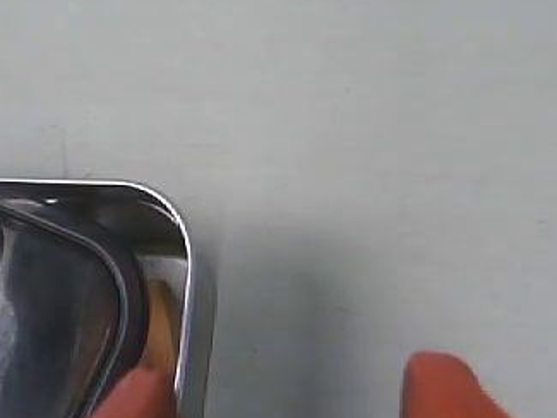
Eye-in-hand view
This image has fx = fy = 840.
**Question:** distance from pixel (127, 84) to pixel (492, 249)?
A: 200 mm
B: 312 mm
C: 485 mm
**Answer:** A

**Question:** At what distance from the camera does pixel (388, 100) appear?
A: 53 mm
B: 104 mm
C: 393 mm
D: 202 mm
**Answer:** C

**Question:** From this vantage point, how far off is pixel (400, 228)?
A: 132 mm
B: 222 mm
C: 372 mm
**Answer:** C

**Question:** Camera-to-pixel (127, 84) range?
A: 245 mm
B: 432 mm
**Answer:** B

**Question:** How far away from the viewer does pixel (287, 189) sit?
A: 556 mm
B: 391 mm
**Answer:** B

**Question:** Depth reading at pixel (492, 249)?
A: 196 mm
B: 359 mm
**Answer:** B

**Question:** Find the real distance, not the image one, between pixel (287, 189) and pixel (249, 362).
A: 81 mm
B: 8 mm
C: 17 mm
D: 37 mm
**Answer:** A

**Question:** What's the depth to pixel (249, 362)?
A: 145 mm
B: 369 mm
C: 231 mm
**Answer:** B

